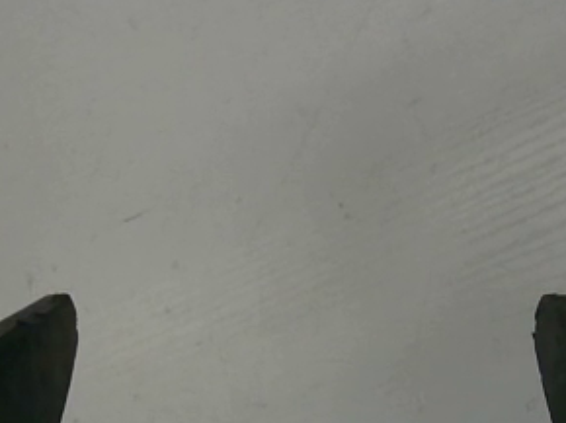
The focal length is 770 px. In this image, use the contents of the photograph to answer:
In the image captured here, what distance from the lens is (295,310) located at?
298 millimetres

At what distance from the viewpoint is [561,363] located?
0.433 ft

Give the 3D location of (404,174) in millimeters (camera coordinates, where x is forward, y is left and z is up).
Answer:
(284, -45, 14)

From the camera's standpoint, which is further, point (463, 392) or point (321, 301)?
point (321, 301)

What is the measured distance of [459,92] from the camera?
0.277 metres

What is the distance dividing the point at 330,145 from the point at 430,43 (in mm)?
53

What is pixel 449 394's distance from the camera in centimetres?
27.2

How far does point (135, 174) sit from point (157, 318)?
0.062m

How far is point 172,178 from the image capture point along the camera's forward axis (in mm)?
325

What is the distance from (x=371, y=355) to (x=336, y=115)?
0.302 feet

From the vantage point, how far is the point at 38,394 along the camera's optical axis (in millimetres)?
132

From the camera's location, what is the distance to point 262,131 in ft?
1.015

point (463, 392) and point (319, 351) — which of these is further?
point (319, 351)

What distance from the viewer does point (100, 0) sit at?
1.141ft

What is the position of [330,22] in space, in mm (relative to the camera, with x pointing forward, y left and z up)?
(300, -19, 74)

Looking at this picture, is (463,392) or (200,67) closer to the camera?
(463,392)

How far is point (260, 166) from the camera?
309mm

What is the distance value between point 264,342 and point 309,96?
0.098 meters

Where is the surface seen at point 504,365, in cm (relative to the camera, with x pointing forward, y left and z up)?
(26.4, -7.7, -5.4)

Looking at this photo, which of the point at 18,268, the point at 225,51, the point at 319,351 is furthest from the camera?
the point at 18,268

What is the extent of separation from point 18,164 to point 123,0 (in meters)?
0.091

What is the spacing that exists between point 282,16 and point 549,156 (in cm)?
12.0

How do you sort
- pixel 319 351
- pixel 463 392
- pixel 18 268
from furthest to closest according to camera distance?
pixel 18 268
pixel 319 351
pixel 463 392
